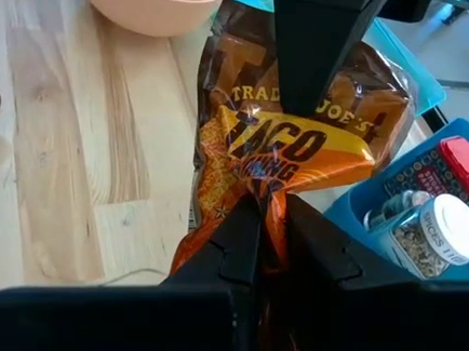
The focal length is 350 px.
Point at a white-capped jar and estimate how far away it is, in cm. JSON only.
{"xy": [432, 238], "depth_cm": 21.9}
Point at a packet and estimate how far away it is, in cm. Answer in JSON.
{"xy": [271, 152], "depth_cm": 10.7}
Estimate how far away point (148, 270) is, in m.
0.236
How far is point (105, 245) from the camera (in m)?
0.233
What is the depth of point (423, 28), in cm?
301.1
